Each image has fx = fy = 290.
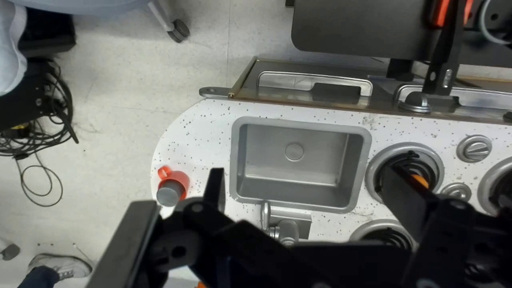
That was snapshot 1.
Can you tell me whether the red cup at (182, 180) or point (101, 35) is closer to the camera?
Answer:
Looks like the red cup at (182, 180).
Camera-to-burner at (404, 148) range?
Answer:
It's roughly 51.7 centimetres from the lens.
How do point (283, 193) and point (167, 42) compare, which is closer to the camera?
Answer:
Point (283, 193), by the look of it.
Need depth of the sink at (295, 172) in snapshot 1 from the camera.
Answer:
The depth is 63.5 centimetres.
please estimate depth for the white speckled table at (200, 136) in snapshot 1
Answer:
It's 55.2 centimetres away.
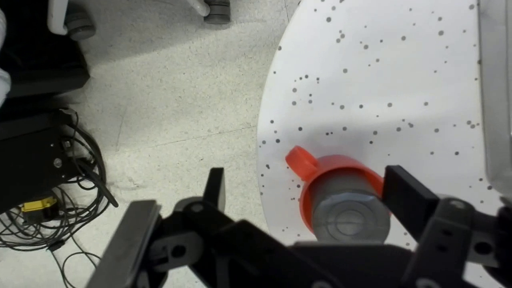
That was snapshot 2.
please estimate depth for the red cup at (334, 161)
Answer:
It's 19.4 centimetres away.
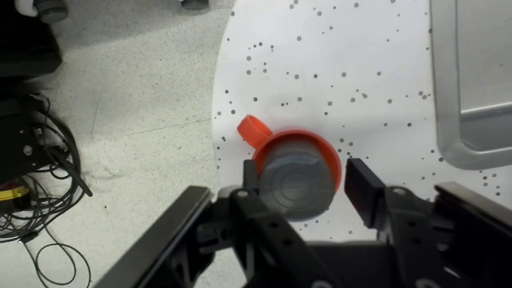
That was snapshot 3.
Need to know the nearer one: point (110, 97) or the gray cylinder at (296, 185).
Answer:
The nearer one is the gray cylinder at (296, 185).
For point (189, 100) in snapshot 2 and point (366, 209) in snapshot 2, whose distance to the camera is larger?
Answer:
Looks like point (189, 100) in snapshot 2.
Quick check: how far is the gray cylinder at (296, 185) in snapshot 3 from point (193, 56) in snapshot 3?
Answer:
~66.5 centimetres
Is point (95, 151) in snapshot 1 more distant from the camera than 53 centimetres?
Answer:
Yes.
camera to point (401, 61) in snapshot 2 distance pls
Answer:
The depth is 19.5 centimetres.
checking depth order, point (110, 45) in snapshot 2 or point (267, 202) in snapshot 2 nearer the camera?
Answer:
Point (267, 202) in snapshot 2, I think.
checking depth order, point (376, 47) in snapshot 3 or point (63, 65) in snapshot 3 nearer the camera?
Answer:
Point (376, 47) in snapshot 3 is the nearer one.
